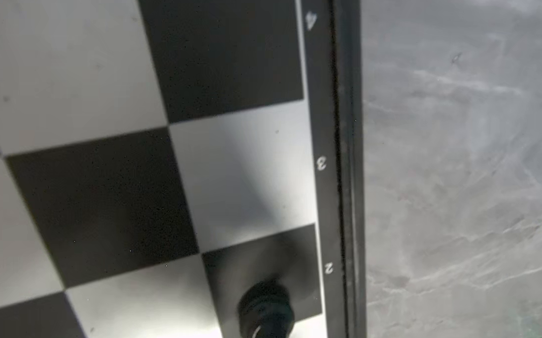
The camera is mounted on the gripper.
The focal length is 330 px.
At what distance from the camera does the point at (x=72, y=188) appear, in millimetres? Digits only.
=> 84
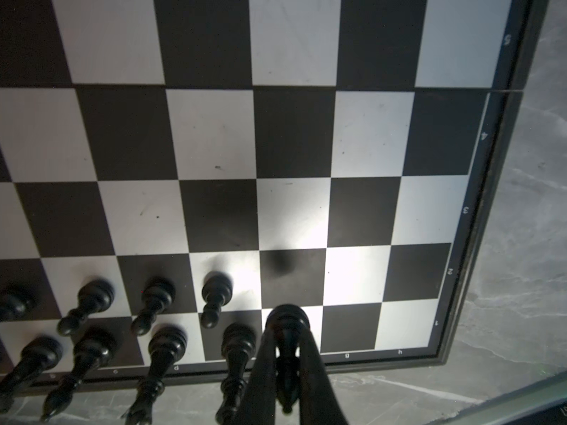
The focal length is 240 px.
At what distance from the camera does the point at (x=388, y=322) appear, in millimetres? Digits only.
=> 148
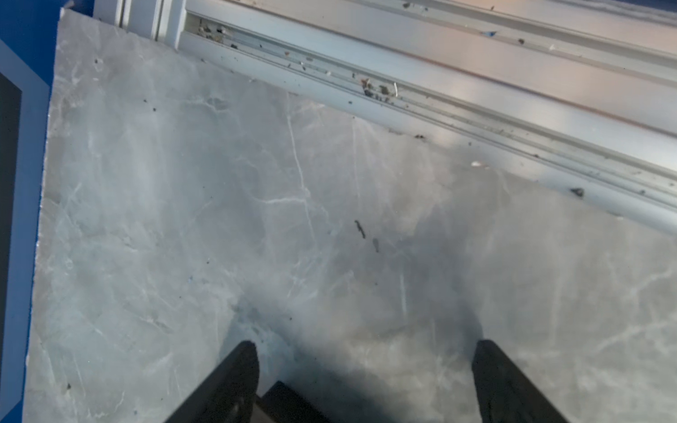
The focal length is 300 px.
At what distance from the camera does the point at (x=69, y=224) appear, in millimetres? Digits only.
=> 186
